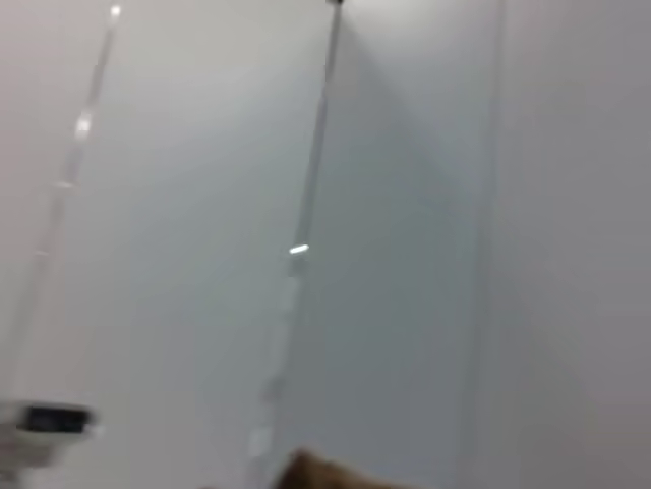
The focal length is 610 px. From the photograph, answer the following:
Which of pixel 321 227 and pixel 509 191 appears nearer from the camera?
pixel 509 191

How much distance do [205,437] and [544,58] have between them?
71.3cm

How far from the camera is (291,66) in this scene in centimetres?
113.7

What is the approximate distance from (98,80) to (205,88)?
0.174 m

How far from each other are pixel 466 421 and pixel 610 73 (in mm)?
431

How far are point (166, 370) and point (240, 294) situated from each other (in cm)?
16.8

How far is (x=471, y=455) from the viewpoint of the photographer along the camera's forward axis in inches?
27.67

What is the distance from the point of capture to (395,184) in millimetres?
945

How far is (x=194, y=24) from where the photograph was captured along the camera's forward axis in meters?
1.035

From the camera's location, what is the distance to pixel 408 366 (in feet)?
2.671

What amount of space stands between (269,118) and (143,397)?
51.2 centimetres

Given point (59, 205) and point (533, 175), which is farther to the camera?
point (59, 205)

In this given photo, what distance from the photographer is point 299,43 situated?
1155mm

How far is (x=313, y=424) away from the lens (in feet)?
2.994

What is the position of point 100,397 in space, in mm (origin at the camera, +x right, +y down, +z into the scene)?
(-318, 208, 851)

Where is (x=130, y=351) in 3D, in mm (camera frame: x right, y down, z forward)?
(-288, 151, 886)

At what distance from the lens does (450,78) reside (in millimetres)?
918

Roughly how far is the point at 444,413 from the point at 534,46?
0.483 meters

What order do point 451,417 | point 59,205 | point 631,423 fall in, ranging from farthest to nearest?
point 59,205
point 451,417
point 631,423

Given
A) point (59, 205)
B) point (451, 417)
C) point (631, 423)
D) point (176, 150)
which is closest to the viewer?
point (631, 423)

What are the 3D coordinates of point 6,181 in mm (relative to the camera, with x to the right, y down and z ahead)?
(-431, -85, 823)

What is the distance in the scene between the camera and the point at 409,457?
0.765 metres
